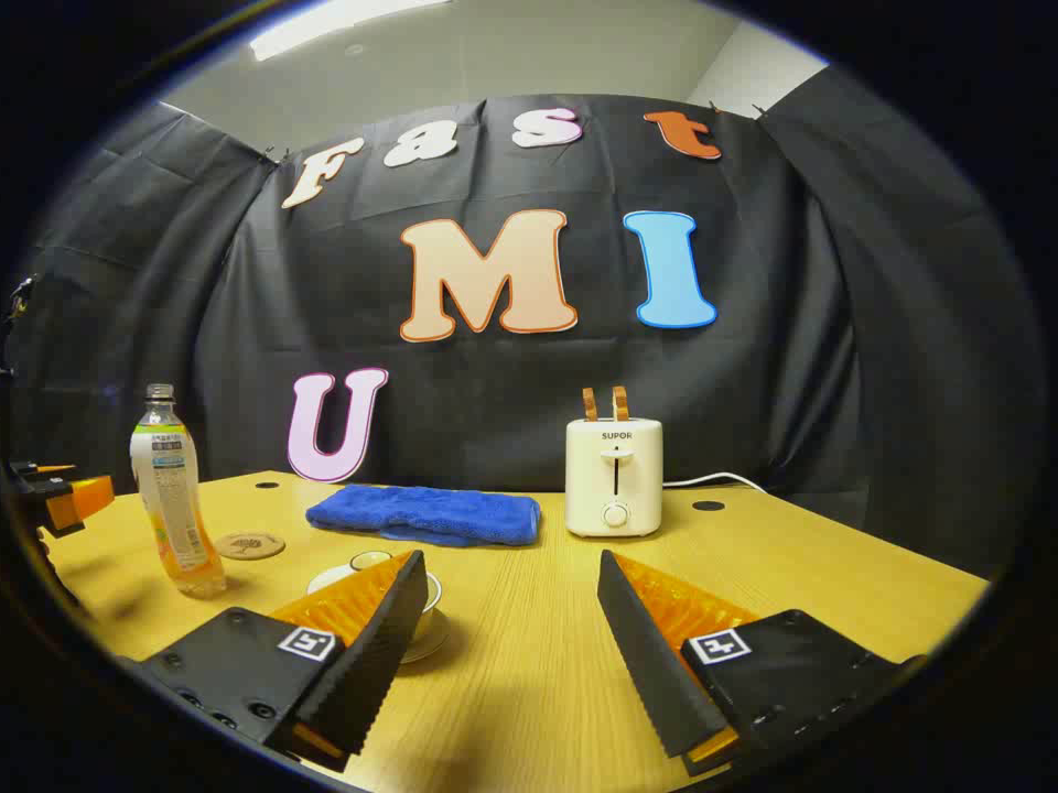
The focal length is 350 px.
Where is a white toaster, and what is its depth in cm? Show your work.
Pixel: (613, 473)
Opposite edges: (565, 477), (661, 477)
Apparent size = 661 - 565 = 96 px
Actual size ≈ 12.3 cm
Distance from the camera = focal length * actual size / apparent size = 350 * 12.3 / 96 = 44.8 cm
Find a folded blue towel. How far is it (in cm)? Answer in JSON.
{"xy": [427, 514], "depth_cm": 43.0}
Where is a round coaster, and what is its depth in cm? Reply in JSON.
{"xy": [249, 545], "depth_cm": 30.8}
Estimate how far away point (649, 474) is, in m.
0.411
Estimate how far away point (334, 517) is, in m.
0.426
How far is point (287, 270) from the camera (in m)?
0.797
